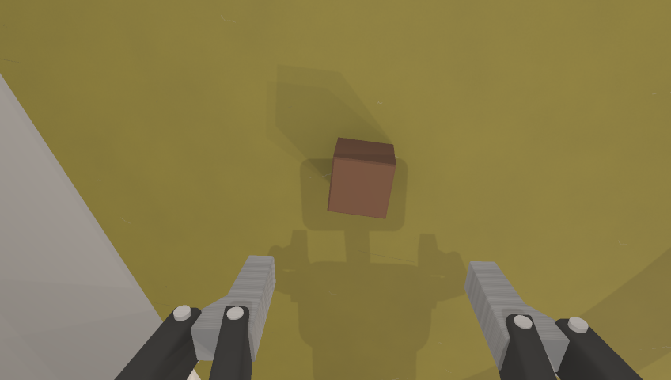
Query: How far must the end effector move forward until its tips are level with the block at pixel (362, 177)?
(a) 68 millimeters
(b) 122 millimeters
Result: a
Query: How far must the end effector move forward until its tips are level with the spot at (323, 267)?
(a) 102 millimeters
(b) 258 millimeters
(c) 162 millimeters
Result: a
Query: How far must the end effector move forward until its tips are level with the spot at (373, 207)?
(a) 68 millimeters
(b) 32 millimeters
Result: a
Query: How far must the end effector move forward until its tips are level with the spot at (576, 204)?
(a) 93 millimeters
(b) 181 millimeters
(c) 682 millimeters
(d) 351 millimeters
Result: a
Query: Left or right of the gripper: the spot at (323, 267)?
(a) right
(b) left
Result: b
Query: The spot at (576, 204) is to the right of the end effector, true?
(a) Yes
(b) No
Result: a
